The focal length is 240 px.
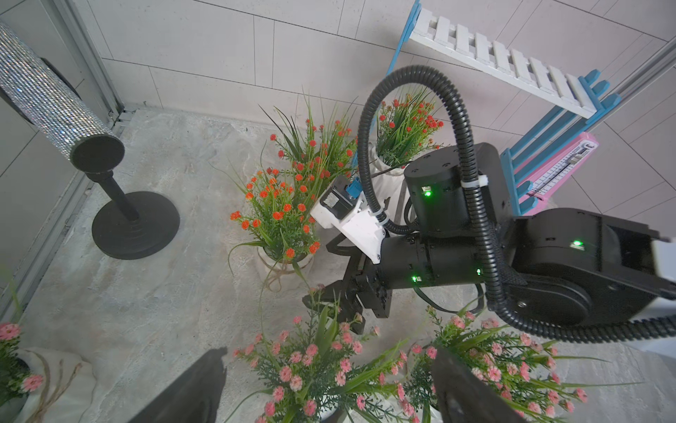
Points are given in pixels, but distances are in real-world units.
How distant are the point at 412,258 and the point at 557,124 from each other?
0.36 meters

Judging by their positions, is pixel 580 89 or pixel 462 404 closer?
pixel 462 404

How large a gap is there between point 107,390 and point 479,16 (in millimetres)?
807

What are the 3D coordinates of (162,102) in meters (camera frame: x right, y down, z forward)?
(-0.387, -0.250, 0.544)

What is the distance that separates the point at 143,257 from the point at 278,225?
0.778ft

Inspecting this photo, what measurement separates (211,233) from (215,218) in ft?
0.10

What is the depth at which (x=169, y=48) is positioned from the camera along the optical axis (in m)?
0.47

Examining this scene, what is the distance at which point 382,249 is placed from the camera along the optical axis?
25.6 cm

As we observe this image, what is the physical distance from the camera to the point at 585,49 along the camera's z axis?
51.1cm

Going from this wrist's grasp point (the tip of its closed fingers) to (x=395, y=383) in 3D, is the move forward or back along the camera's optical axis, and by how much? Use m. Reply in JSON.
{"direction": "forward", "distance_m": 0.116}

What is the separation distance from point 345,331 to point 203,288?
24.3 cm

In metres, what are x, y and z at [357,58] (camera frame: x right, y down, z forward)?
(0.059, -0.321, 0.505)

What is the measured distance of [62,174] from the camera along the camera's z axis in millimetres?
401

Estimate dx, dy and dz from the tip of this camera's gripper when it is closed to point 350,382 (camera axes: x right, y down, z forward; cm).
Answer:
(1.7, 8.0, 10.5)

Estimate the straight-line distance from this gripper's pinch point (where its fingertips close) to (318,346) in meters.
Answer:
0.13

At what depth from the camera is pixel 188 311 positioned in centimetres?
33.4

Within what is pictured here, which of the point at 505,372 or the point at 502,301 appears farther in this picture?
the point at 505,372

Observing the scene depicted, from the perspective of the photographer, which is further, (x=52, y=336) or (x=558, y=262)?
(x=52, y=336)

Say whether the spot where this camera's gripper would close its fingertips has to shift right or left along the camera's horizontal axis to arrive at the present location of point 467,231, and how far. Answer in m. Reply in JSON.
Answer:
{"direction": "right", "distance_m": 0.112}

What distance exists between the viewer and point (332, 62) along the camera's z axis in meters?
0.51

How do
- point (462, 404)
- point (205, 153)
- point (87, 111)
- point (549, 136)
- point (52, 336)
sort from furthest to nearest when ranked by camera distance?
point (205, 153), point (549, 136), point (52, 336), point (87, 111), point (462, 404)

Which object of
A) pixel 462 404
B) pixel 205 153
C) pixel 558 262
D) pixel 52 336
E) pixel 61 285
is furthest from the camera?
pixel 205 153

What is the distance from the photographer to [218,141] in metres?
0.51

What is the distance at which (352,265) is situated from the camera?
0.26m

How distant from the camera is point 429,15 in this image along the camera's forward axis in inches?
14.30

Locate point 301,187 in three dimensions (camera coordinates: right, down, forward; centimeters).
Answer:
(-3.6, -3.7, 30.0)

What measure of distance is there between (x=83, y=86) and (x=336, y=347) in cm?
60.7
